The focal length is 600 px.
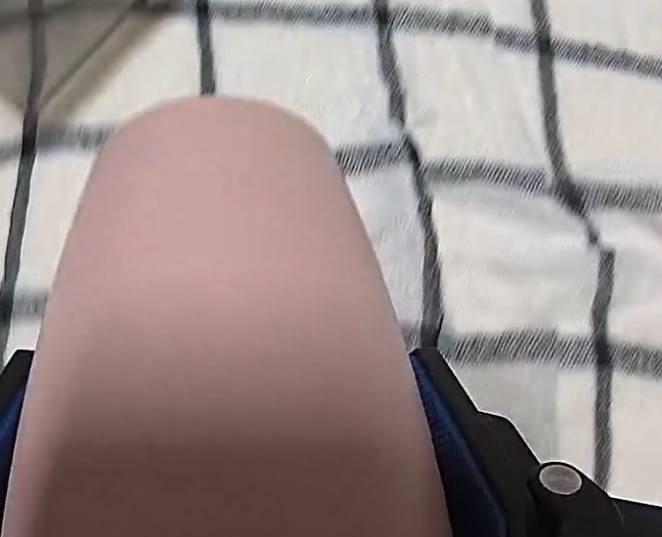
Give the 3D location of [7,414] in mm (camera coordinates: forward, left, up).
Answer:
(87, 52, -25)

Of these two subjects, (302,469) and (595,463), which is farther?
(595,463)

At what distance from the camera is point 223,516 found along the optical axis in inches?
2.89

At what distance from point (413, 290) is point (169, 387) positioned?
85 mm

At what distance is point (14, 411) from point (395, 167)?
11.6 centimetres

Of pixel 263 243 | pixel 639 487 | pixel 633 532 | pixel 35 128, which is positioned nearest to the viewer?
pixel 633 532

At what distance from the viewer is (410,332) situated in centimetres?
15.4

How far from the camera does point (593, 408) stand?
0.149 m

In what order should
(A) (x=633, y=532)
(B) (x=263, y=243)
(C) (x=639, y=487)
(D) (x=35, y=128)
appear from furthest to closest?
(D) (x=35, y=128) > (C) (x=639, y=487) > (B) (x=263, y=243) > (A) (x=633, y=532)

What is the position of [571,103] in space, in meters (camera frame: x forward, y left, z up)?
(0.171, -0.076, 0.048)

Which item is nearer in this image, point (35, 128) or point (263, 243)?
point (263, 243)

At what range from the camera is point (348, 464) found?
3.29 inches

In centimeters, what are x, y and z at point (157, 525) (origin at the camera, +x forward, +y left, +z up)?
(7.1, 2.1, -3.4)

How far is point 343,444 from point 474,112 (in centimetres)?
11.8

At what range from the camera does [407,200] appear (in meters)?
0.162

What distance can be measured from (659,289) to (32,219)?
0.607ft

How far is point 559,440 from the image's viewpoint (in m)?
0.147

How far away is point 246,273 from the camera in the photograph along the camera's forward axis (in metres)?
0.095

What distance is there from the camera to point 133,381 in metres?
0.085

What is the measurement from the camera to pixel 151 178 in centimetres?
10.5

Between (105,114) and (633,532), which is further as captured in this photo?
(105,114)

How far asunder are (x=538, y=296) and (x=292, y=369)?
91mm

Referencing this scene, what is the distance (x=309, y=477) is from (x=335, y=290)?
33 mm
